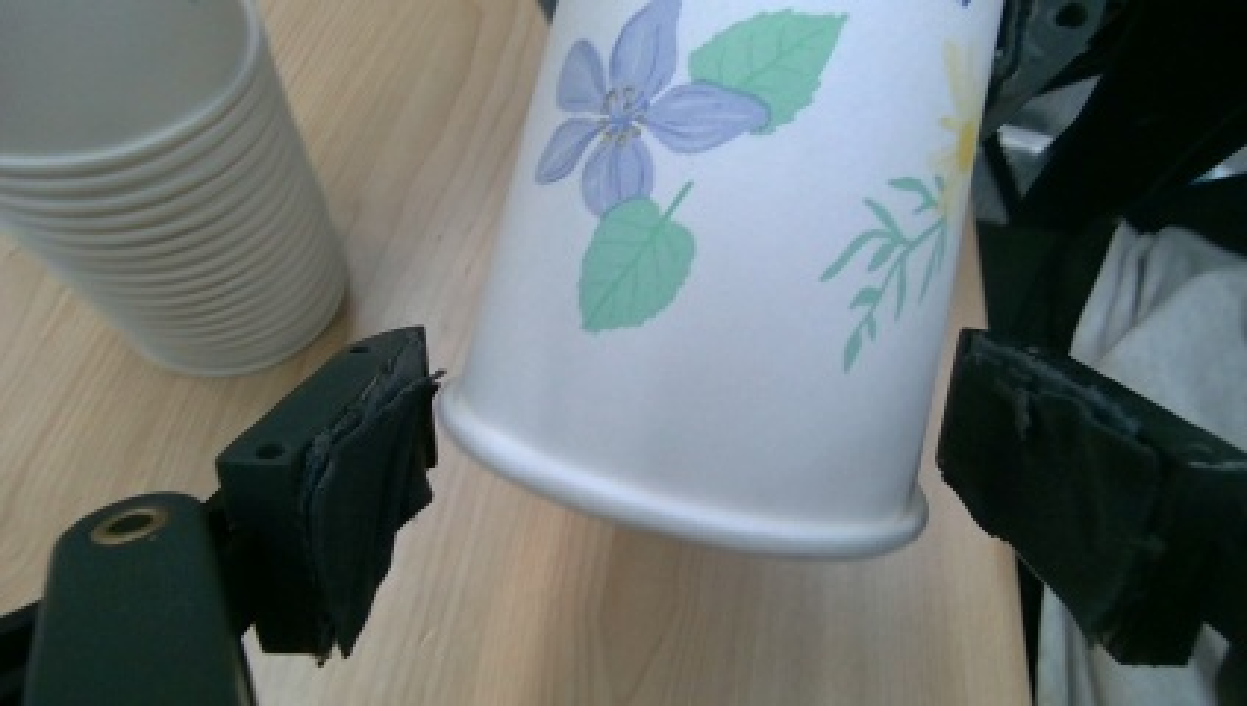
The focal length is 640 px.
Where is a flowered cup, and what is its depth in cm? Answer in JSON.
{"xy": [689, 389], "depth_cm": 7.2}
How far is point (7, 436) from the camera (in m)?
0.186
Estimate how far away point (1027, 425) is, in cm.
8.4
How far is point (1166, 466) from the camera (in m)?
0.066
